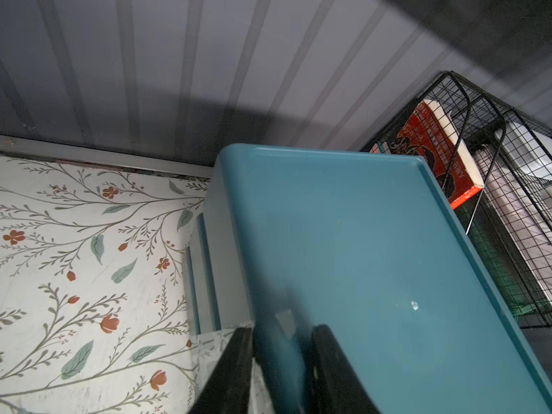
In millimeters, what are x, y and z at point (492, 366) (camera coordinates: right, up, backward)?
(127, -87, -134)

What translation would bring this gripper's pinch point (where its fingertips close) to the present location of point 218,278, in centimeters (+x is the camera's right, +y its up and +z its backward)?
(-3.4, 1.1, -3.9)

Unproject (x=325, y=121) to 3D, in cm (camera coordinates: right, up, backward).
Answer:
(7.6, 12.3, -35.4)

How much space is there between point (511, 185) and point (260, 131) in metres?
0.419

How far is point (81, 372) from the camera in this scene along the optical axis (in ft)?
0.722

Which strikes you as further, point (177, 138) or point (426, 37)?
point (177, 138)

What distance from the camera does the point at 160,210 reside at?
31.2 centimetres

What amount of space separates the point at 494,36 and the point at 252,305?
0.400 metres

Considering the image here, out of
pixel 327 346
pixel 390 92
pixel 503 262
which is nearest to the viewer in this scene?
pixel 327 346

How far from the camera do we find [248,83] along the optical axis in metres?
0.283

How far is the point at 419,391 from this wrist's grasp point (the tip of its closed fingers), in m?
0.074

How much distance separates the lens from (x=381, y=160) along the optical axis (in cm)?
17.7

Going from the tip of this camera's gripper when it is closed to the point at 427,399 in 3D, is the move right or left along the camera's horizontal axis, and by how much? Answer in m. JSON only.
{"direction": "right", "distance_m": 0.070}

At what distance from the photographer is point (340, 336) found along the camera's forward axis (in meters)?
0.102

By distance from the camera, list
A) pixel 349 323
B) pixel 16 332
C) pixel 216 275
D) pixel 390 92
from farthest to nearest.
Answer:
pixel 390 92
pixel 16 332
pixel 216 275
pixel 349 323

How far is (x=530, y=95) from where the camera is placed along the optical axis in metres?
0.361

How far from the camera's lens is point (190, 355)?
10.17 inches

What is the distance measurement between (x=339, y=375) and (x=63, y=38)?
329mm

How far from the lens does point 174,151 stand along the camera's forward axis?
358mm

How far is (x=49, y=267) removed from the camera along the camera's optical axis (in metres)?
0.242

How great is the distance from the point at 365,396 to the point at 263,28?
0.280 meters

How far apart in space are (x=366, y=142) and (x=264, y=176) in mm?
342

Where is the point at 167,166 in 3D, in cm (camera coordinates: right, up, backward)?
(-16.4, 5.7, -35.1)

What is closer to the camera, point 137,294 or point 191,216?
point 137,294

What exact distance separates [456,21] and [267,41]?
21.2 cm

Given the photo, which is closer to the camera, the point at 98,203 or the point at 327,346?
the point at 327,346

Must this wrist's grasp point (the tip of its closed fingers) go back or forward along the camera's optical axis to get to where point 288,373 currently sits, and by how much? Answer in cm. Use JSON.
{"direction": "back", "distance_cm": 1.8}
